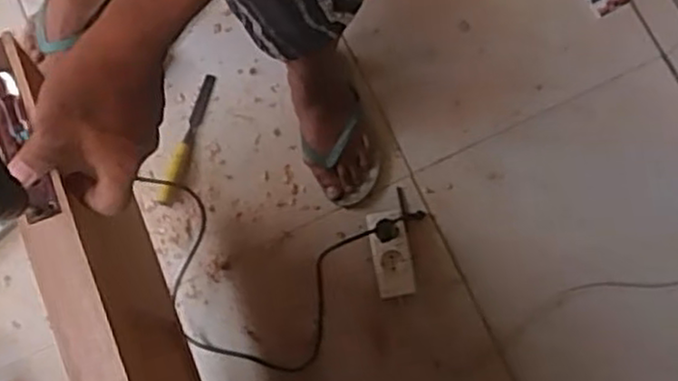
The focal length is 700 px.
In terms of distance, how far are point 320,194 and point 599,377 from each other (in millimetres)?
530

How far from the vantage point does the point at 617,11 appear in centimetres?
119.8

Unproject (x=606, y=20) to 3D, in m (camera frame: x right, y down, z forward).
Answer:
(0.474, -0.300, 1.206)

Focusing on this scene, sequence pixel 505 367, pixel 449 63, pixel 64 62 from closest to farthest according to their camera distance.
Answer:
pixel 64 62 < pixel 505 367 < pixel 449 63

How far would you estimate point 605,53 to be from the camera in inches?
46.77

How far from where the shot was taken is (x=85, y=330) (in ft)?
1.627

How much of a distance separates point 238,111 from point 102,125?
758 millimetres

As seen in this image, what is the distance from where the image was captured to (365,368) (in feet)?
3.751

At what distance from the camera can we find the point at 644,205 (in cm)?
111.9

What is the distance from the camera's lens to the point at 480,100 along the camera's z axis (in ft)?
3.935

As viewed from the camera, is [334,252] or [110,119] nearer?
[110,119]

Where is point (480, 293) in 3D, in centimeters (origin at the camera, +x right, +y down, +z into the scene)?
(22.9, 16.6, 113.1)

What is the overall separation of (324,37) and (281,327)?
536 mm

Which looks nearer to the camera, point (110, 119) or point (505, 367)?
point (110, 119)

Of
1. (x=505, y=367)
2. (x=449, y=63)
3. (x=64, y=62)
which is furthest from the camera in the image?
(x=449, y=63)

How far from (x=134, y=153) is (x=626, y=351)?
0.900 metres

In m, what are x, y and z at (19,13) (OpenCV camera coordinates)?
(-0.564, -0.314, 1.255)

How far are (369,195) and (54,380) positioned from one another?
1.890ft

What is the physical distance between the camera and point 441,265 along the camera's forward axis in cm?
114.7

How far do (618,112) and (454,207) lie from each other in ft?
1.057

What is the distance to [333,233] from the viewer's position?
1.156 m

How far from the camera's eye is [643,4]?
46.23 inches

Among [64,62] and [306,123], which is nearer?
[64,62]
